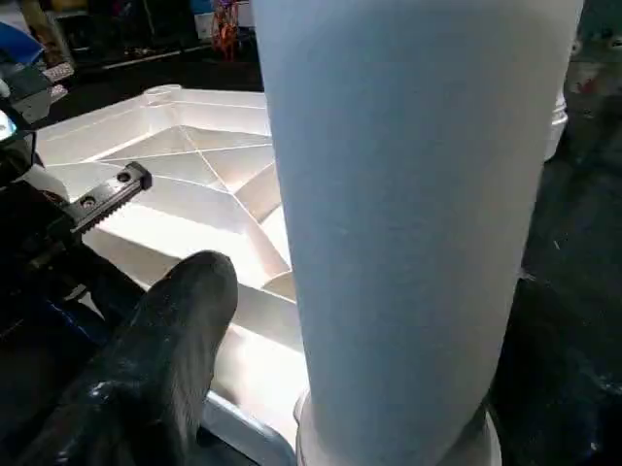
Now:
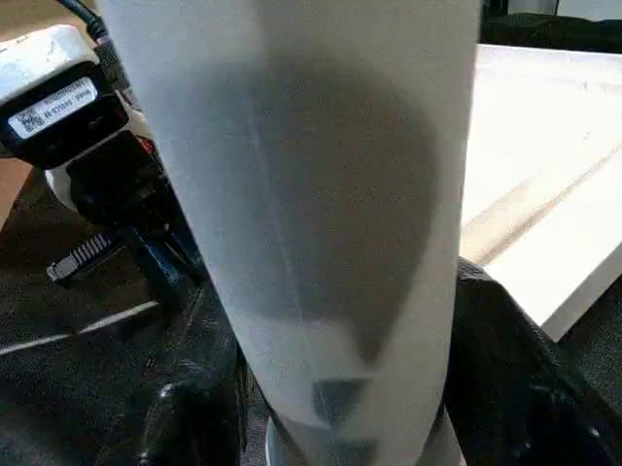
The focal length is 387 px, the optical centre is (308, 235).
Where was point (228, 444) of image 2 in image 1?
on the gripper
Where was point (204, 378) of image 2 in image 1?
out of view
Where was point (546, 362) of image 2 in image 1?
on the gripper
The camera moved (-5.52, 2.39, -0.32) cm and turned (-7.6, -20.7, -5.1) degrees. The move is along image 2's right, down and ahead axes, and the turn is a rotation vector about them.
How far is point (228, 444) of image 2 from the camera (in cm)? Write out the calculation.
Same point in image 1: it moves with the camera, so can't triangulate
Depth by eye ≈ 6.8 cm
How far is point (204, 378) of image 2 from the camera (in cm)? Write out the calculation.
Same point in image 1: out of view, so can't triangulate
Depth by eye ≈ 6.4 cm
